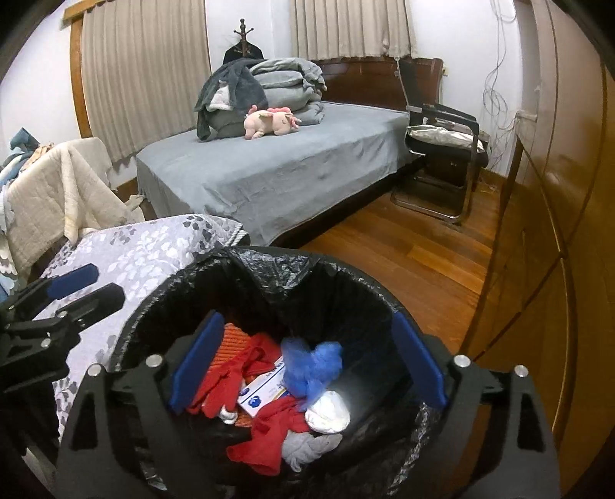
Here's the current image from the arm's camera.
Along the viewing direction, how far away is the spot at pixel 310,64?
The spot at pixel 310,64 sits about 1.114 meters away.
Along the viewing direction, how far away is the spot at pixel 291,250?
The spot at pixel 291,250 sits about 0.309 meters away.
Along the viewing direction, how far away is the spot at pixel 287,410?
The spot at pixel 287,410 sits about 0.247 meters away.
Along the viewing direction, how far away is the spot at pixel 321,73?
The spot at pixel 321,73 sits about 1.159 meters away.
Along the viewing direction, how far away is the spot at pixel 465,178?
The spot at pixel 465,178 sits about 1.446 meters away.
Along the viewing direction, how far away is the spot at pixel 367,181?
The spot at pixel 367,181 sits about 1.234 meters away.
What's the depth of the spot at pixel 456,225 in this frame?
I'd say 1.197 meters.
What's the distance between the spot at pixel 287,410 and the spot at pixel 321,73?
I'd say 1.599 meters.
